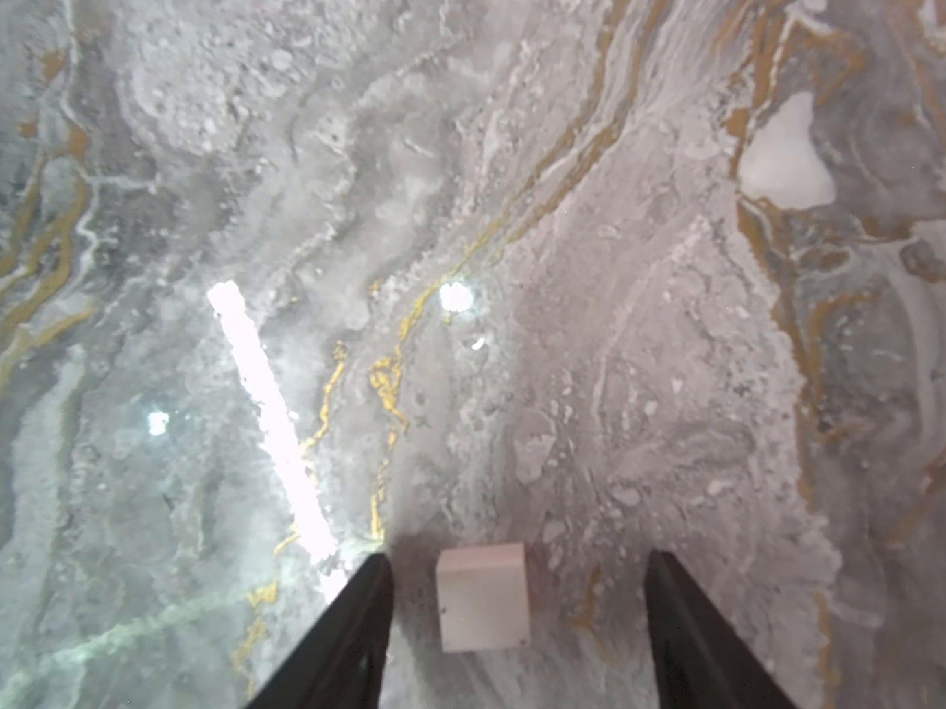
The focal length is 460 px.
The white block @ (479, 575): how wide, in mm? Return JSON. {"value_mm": 18}
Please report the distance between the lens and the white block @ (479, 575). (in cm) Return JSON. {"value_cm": 9.3}
